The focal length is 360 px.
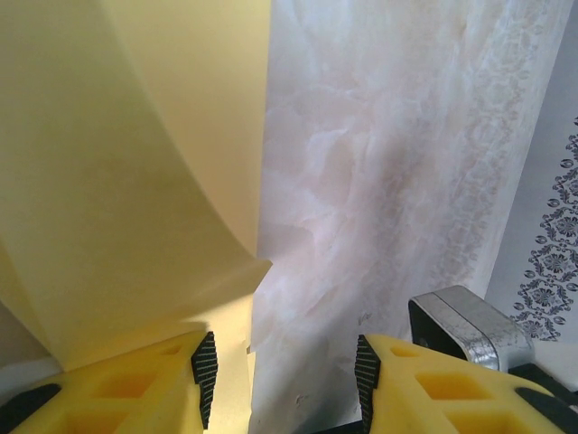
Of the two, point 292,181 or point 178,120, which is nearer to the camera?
point 178,120

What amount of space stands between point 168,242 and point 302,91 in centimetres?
5.5

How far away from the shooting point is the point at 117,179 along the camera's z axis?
0.067 m

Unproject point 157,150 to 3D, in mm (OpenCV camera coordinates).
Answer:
(-25, -14, 71)

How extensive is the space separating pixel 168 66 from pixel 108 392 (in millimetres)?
64

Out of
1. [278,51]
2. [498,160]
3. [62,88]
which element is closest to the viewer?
[62,88]

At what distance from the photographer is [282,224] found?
0.357 ft

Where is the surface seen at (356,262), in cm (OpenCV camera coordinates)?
(3.2, 1.9, 15.6)

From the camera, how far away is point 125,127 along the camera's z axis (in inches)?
2.56

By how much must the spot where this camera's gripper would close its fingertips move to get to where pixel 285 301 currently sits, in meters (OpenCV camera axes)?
(0.000, -0.006, 0.028)

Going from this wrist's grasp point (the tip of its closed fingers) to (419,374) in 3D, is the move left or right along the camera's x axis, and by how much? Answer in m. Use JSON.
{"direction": "right", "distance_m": 0.026}

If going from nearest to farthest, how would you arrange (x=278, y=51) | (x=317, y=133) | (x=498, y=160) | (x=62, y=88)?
(x=62, y=88) → (x=278, y=51) → (x=317, y=133) → (x=498, y=160)

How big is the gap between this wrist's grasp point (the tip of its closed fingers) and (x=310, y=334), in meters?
0.051

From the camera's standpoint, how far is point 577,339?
53.7 centimetres

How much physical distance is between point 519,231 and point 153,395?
2.086ft

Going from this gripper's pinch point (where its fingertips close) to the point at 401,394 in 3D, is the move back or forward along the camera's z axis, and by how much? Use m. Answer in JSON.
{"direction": "back", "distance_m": 0.031}

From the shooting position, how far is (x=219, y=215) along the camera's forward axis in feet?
0.290

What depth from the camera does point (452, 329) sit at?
119 mm

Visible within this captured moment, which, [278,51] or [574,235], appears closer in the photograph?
[278,51]

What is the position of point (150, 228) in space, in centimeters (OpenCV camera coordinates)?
(-2.8, 0.2, 7.5)

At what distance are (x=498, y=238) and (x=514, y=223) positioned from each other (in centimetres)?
10.2

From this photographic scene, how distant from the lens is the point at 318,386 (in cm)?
16.2

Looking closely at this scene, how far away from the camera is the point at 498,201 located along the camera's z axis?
0.401 m

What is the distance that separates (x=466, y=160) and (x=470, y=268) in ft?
0.590

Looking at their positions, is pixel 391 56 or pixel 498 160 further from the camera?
pixel 498 160

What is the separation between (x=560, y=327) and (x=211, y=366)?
0.654m

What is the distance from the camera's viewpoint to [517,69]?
30.0 cm
